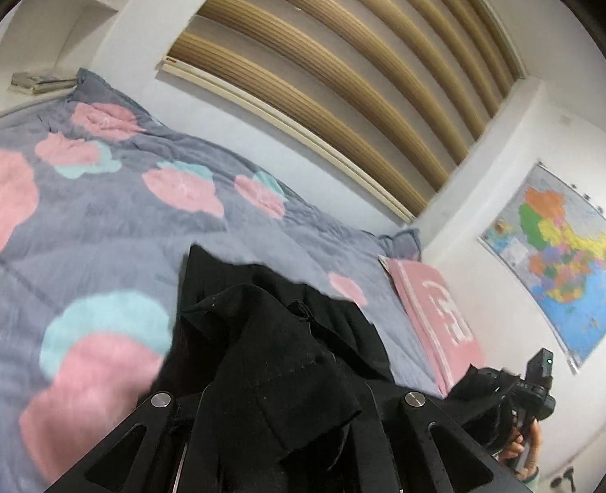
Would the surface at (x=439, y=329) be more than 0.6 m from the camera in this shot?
yep
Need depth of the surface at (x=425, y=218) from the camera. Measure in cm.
126.0 cm from the camera.
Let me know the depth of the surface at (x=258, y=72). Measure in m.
The surface at (x=258, y=72) sits about 0.727 m away.
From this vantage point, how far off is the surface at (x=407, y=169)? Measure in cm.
Roughly 111.2 cm.
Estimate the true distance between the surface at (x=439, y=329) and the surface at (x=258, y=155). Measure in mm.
roughly 981 mm
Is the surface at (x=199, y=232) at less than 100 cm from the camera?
yep
